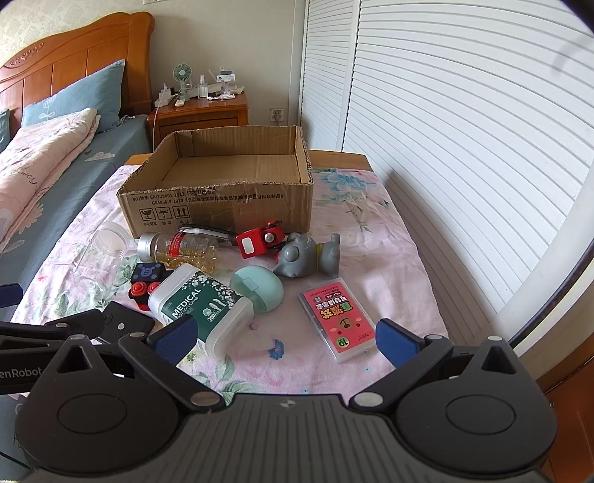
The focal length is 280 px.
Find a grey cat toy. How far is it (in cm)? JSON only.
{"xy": [302, 257], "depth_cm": 29.1}
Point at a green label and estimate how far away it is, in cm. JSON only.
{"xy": [203, 297], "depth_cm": 23.9}
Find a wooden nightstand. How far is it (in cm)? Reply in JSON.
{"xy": [199, 113], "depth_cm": 108.5}
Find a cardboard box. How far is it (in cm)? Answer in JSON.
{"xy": [263, 165], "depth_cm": 48.9}
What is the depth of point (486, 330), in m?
0.365
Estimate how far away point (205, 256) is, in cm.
30.5
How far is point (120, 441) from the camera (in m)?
0.037
